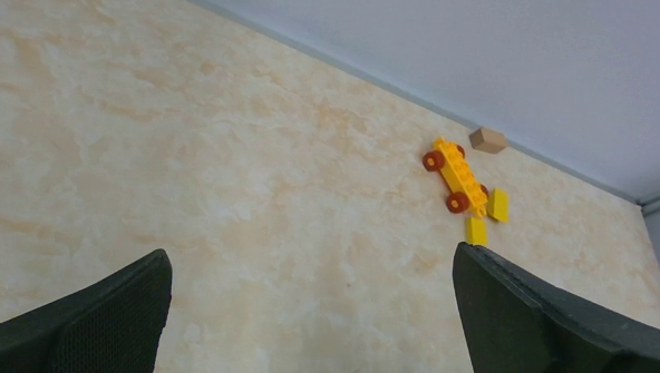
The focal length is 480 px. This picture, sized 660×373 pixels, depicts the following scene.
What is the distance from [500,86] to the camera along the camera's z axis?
0.721m

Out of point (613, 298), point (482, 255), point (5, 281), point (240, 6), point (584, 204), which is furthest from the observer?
point (584, 204)

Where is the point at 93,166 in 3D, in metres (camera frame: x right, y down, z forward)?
(-0.214, -0.018, 0.428)

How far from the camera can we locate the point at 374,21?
2.063ft

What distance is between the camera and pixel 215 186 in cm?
48.2

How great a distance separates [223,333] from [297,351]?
0.073 meters

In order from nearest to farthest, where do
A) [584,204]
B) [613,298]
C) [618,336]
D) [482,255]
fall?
[618,336] → [482,255] → [613,298] → [584,204]

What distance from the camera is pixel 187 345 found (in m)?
0.400

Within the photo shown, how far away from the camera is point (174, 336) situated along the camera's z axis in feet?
1.305

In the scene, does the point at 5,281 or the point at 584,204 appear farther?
the point at 584,204

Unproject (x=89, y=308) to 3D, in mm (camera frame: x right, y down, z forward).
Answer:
(-47, 24, 91)

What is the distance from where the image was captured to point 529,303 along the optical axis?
0.337ft

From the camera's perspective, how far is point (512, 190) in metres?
0.739

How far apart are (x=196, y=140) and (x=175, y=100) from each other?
5.1 centimetres

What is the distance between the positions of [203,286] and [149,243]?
0.201ft

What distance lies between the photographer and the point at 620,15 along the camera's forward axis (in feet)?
1.990

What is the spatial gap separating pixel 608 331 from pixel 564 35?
64.7cm

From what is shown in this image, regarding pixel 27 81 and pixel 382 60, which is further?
pixel 382 60

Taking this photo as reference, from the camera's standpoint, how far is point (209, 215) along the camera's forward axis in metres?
0.464

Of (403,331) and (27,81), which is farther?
(403,331)

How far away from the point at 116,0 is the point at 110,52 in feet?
0.249

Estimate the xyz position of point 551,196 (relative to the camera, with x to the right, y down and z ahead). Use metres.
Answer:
(0.359, 0.017, 0.788)

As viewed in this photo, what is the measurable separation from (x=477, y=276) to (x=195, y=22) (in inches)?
20.71
